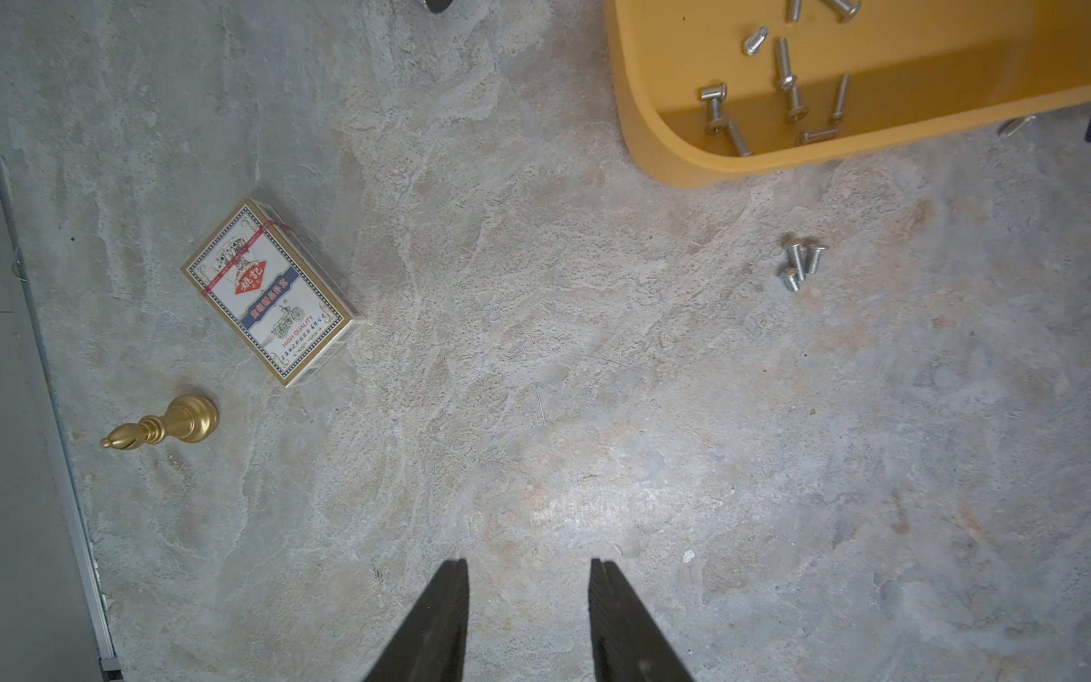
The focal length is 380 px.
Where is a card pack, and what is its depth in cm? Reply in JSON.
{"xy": [270, 292], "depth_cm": 21.8}
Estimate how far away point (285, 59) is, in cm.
22.1
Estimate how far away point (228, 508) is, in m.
0.251
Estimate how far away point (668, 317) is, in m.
0.231
